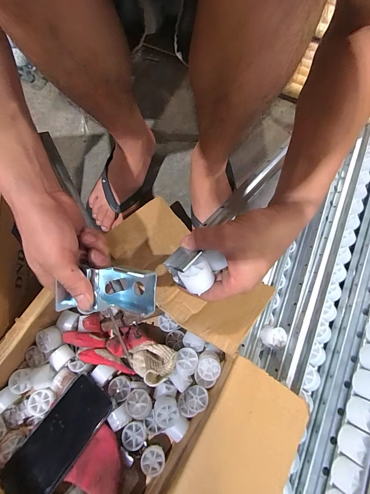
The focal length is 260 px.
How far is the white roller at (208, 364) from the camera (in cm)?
39.3
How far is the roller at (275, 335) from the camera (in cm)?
40.4
